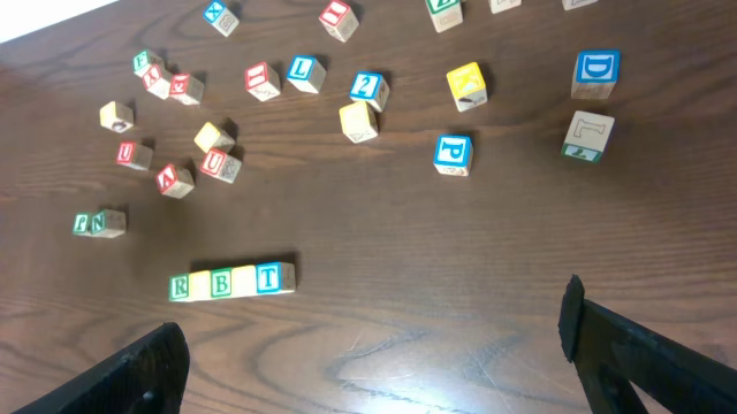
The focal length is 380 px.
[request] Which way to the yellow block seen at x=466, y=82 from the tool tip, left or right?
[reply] Right
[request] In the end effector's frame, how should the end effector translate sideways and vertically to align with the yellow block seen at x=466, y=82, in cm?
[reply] Right: 9.4cm; up: 3.1cm
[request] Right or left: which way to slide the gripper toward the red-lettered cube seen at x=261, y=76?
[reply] Left
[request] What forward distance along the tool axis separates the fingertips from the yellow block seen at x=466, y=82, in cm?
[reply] 29.8cm
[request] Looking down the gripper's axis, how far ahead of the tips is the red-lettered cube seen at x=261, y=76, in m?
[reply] 0.396m
